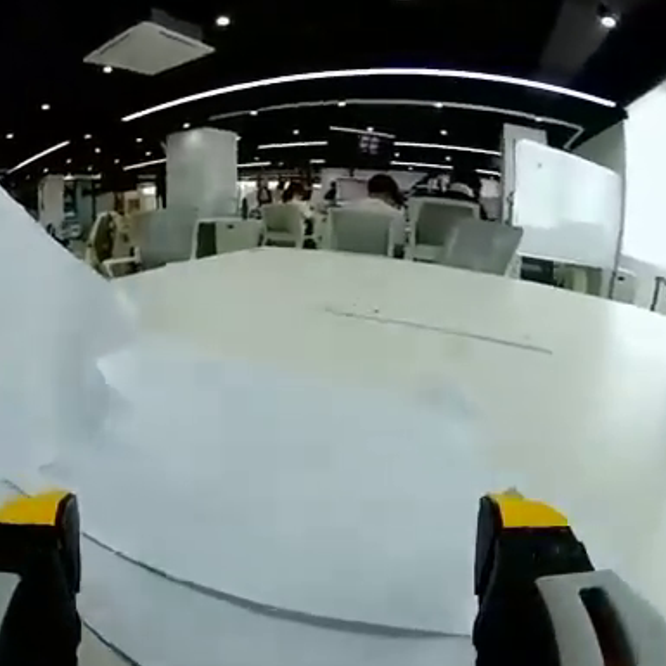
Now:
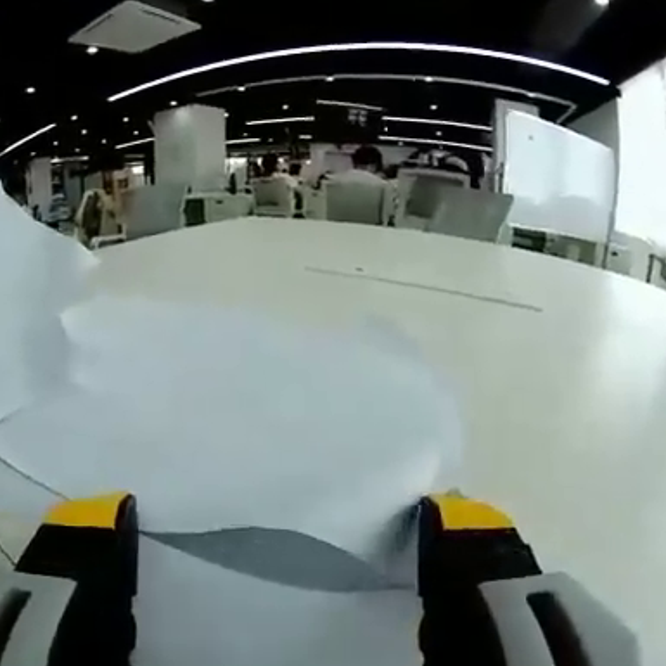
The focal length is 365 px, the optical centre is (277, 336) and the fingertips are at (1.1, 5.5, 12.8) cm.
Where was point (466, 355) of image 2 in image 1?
[481, 403]
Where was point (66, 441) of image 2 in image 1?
[115, 495]
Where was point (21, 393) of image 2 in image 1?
[59, 440]
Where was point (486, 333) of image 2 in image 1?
[500, 378]
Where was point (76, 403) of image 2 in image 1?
[121, 456]
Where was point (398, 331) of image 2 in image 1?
[421, 376]
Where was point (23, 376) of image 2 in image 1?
[60, 422]
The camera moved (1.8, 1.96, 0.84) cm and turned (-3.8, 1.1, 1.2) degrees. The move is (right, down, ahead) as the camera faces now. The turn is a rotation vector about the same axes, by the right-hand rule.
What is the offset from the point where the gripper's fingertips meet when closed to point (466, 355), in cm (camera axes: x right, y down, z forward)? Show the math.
Match in image 1: (481, 403)
Lens distortion: too large to triangulate
Depth ≈ 23.8 cm
Right of the camera ≈ 13.6 cm
Down from the camera ≈ 1.4 cm
Offset = (right, down, depth) - fingertips = (13.6, 1.4, 23.8) - (1.1, 5.5, 12.8) = (12.5, -4.1, 11.0) cm
Between the fingers? no
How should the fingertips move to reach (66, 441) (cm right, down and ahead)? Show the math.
Match in image 1: (115, 495)
Lens distortion: too large to triangulate
Depth ≈ 14.9 cm
Right of the camera ≈ -10.1 cm
Down from the camera ≈ 5.1 cm
Offset = (right, down, depth) - fingertips = (-10.1, 5.1, 14.9) - (1.1, 5.5, 12.8) = (-11.2, -0.4, 2.1) cm
Between the fingers? no
